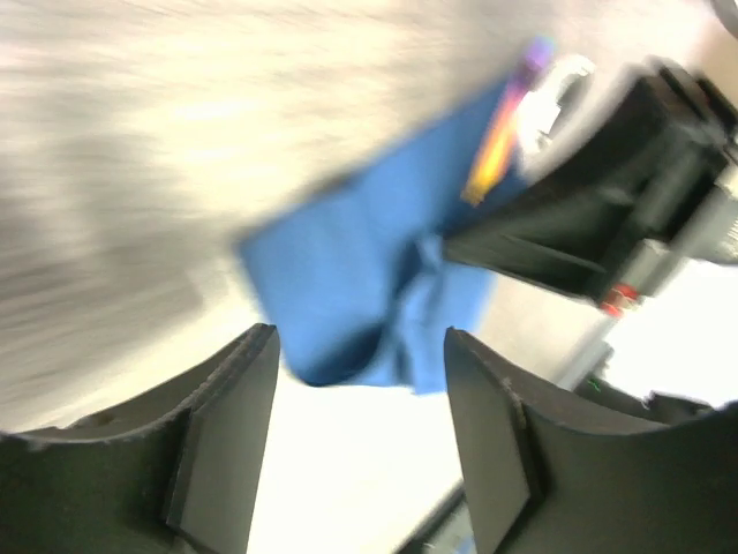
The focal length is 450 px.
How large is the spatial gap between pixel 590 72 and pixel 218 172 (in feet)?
1.064

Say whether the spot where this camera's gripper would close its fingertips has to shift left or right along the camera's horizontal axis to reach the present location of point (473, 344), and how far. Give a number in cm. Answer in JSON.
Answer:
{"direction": "right", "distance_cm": 3.1}

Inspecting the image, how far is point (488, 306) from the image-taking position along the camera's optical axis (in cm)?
33.1

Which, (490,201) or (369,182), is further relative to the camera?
(490,201)

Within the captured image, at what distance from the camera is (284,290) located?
7.25 inches

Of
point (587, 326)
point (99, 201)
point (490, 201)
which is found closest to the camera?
point (99, 201)

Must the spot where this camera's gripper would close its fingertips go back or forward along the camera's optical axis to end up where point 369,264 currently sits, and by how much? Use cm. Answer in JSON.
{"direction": "forward", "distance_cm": 6.9}

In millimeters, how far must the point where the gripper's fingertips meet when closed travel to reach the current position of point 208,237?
61

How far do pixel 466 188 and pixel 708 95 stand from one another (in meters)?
0.116

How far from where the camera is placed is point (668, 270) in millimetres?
201

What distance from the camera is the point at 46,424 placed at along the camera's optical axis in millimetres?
132

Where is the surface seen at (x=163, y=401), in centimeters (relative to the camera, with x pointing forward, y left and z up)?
(8.3, 3.8, -2.2)

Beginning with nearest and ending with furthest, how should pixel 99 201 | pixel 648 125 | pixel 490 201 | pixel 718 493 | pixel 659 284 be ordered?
pixel 718 493
pixel 99 201
pixel 648 125
pixel 659 284
pixel 490 201

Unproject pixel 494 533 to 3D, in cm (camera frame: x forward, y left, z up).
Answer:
(9.1, -2.5, -5.2)

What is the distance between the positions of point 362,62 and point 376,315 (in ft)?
0.384

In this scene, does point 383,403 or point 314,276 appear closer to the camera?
point 314,276

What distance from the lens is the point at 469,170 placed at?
0.257 m

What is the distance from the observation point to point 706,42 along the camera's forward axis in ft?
1.931

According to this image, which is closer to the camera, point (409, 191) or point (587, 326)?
point (409, 191)

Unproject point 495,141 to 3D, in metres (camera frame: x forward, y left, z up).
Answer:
(0.262, -0.073, 0.080)

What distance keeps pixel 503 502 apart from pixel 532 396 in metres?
0.021

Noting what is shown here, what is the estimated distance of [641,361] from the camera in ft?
2.670

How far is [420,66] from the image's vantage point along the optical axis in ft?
0.675

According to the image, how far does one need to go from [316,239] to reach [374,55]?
0.079 meters

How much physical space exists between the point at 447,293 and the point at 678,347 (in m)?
0.711

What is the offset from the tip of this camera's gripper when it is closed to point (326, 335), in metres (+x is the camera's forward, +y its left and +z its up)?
(0.060, 0.017, -0.007)

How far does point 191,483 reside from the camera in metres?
0.074
